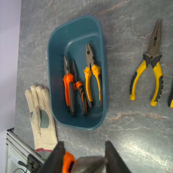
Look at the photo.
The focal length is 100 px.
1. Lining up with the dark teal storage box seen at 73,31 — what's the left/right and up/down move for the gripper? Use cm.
3 cm left / 9 cm up.
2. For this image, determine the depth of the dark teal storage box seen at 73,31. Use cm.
Roughly 28 cm.
